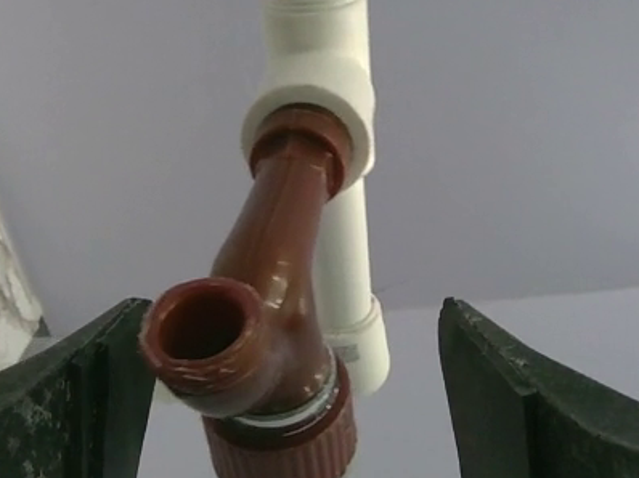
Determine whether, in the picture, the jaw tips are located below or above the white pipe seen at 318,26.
Below.
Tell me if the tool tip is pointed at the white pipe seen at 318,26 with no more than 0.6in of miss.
Nope.
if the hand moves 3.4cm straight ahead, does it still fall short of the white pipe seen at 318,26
Yep.
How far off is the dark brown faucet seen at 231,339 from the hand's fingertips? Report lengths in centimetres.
Approximately 4.8cm.
